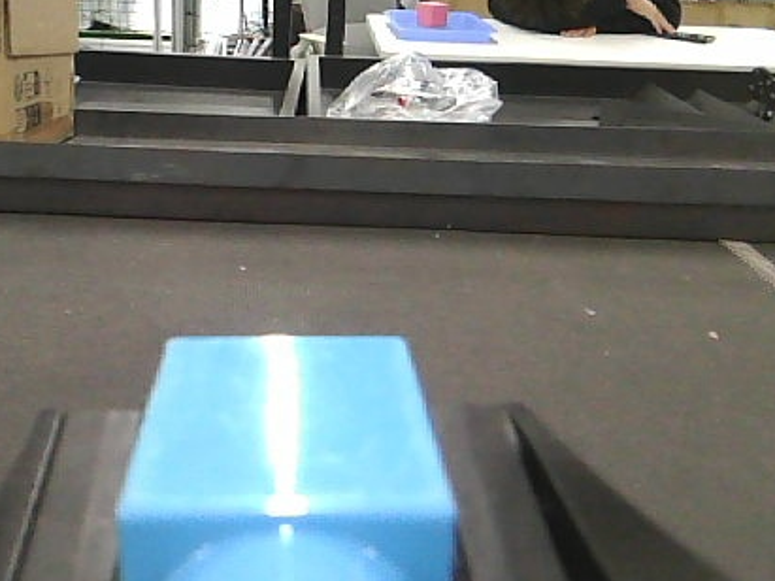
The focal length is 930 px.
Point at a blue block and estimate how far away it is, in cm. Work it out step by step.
Pixel: (289, 502)
Endpoints: (119, 520), (455, 520)
Size in pixels = 455 - 119 = 336 px
Physical size ≈ 2.8 cm
Distance = focal length × physical size / size in pixels = 930 × 2.8 / 336 = 7.8 cm
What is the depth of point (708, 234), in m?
0.92
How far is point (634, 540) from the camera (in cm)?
8.4
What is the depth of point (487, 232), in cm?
92.5
